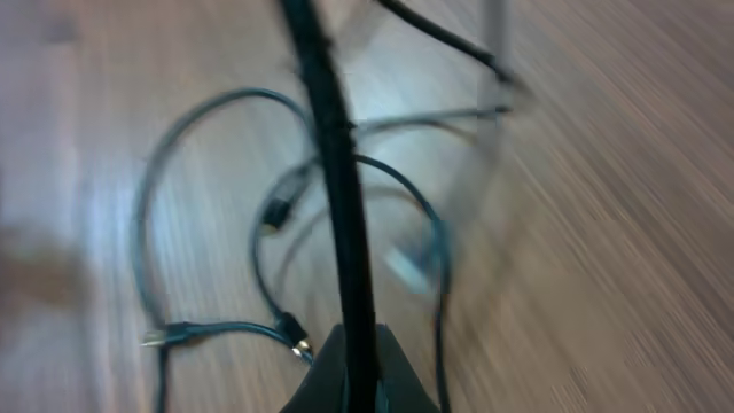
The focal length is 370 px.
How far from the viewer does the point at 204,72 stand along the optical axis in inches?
14.53

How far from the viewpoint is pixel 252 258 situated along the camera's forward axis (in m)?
0.29

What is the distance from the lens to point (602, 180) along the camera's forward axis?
0.28 m

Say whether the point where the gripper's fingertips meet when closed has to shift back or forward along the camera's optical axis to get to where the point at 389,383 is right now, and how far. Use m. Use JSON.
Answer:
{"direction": "back", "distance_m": 0.032}

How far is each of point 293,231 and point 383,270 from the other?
0.08 meters

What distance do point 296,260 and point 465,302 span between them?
0.420 ft

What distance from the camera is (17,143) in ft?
1.19

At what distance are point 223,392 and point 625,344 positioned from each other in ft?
0.89

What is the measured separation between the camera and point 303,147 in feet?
1.06

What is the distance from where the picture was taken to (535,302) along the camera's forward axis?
256 millimetres

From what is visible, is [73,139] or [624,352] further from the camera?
[73,139]

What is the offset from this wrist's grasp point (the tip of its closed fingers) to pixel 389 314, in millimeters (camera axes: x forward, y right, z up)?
(169, 19, -43)

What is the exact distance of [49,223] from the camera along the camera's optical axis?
12.82 inches

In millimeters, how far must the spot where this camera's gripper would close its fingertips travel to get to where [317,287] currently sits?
187

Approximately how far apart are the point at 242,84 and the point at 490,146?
237 mm

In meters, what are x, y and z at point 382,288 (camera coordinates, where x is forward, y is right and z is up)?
(0.271, 0.014, -0.060)

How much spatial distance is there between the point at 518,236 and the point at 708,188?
0.469ft

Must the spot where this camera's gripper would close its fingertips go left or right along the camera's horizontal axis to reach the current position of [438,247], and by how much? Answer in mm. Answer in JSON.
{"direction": "right", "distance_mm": 57}

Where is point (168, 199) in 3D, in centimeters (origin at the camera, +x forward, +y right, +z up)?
(32.1, -16.9, 0.6)

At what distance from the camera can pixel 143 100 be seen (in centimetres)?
36.5

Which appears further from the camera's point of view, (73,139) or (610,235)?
(73,139)

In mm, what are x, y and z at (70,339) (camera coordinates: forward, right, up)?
(285, -226, -103)

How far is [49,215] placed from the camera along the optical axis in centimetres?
32.9

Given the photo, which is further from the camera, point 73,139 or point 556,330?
point 73,139

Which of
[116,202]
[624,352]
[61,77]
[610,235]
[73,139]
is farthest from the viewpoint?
[61,77]

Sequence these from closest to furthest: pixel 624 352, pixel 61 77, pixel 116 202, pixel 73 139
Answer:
pixel 624 352
pixel 116 202
pixel 73 139
pixel 61 77

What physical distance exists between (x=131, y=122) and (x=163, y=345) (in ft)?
0.71
